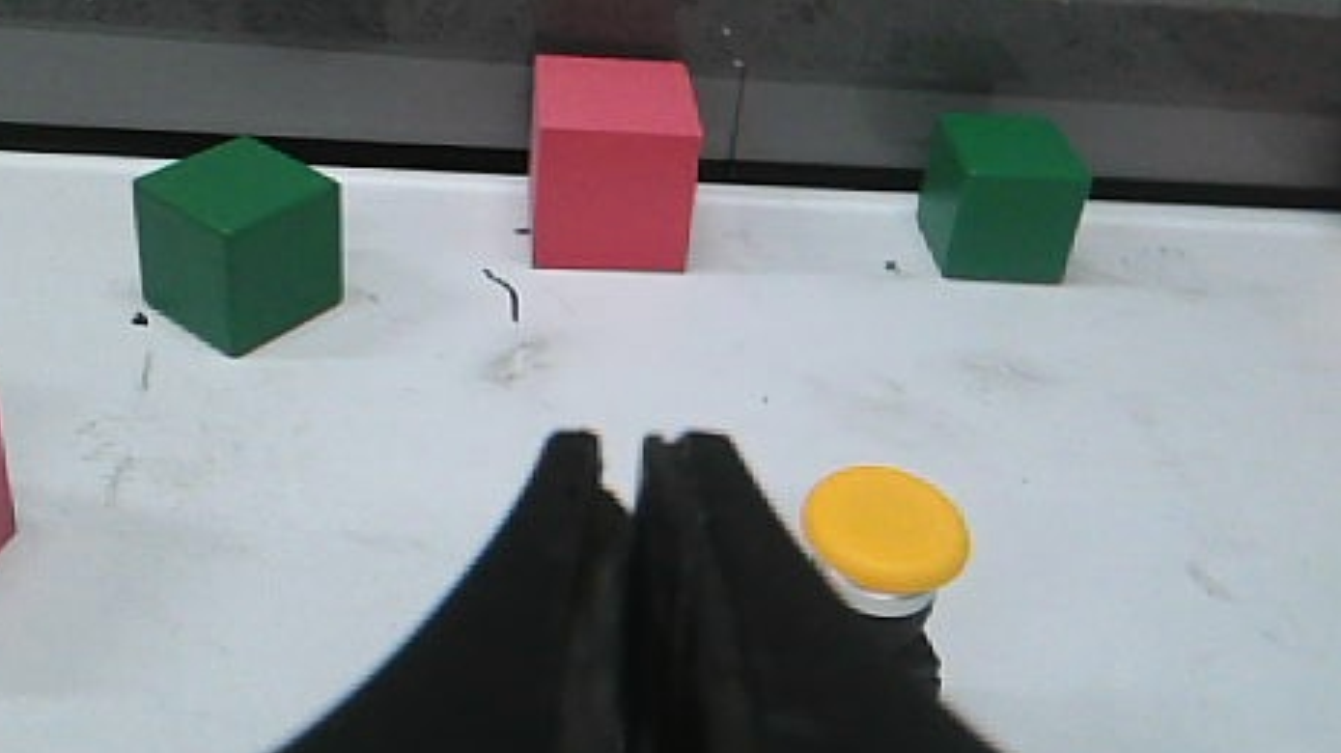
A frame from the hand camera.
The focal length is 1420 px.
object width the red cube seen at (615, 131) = 2 inches
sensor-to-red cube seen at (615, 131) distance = 20 inches
